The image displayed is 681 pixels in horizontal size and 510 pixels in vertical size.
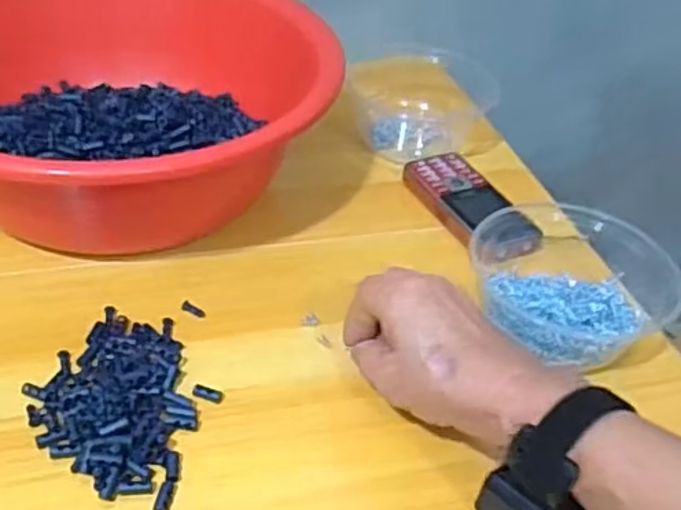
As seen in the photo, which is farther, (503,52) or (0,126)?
(503,52)

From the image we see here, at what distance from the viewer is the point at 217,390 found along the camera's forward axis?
1.573 ft

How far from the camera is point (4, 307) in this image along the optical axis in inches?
20.14

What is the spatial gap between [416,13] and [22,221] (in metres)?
0.512

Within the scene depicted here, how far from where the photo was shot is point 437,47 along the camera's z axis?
0.907 meters

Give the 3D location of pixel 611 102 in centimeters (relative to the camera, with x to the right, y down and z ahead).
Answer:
(31.1, -17.2, 95.3)

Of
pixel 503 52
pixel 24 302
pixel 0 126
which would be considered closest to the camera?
pixel 24 302

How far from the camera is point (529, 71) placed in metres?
0.920

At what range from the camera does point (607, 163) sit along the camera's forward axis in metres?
0.998

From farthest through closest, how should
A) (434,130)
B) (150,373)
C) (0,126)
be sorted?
(434,130)
(0,126)
(150,373)

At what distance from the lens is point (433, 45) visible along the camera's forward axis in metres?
0.907

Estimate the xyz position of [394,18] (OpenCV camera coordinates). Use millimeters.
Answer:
(56, -256, 893)

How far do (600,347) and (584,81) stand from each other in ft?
1.631

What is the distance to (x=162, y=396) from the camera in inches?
18.10

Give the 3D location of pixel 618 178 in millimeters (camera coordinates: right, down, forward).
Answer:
(345, -91, 1019)

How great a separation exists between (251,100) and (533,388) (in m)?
0.440

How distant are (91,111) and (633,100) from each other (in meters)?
0.640

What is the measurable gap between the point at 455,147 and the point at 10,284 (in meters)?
0.415

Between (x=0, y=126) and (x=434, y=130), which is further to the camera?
(x=434, y=130)

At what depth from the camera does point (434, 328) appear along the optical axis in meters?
0.418

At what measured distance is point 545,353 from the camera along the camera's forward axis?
52.2 centimetres

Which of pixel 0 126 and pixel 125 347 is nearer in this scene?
pixel 125 347

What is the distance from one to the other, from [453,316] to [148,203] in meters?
0.280
